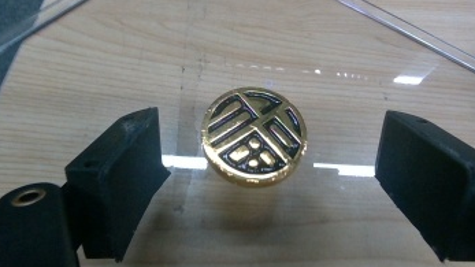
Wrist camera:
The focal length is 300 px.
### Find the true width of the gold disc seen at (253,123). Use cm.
3.2

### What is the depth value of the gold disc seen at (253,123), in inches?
3.7

